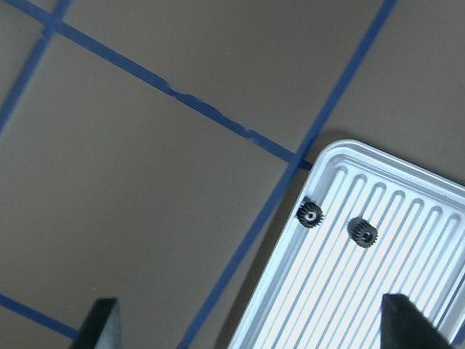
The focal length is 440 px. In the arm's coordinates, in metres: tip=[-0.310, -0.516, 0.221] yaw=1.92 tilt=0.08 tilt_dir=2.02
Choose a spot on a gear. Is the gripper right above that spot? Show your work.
Gear: at (309, 214)
Spot straight below the gripper: (208, 185)
Error right in the picture ≈ 0.091 m
Error up in the picture ≈ -0.029 m
Picture right, in the arm's axes = (cos(yaw), sin(yaw)) = (cos(1.92), sin(1.92)) = (-0.342, 0.940)
Picture up, in the arm's axes = (-sin(yaw), cos(yaw)) = (-0.940, -0.342)
Move = error right × picture right + error up × picture up = 0.091 × (-0.342, 0.940) + (-0.029) × (-0.940, -0.342) = (-0.004, 0.095) m
New position = tip + move = (-0.310, -0.516) + (-0.004, 0.095) = (-0.314, -0.421) m
Distance to move = √((-0.004)² + 0.095²) = 0.095 m
Lined up (within 0.02 m)? 0.095 ≥ 0.02, so no
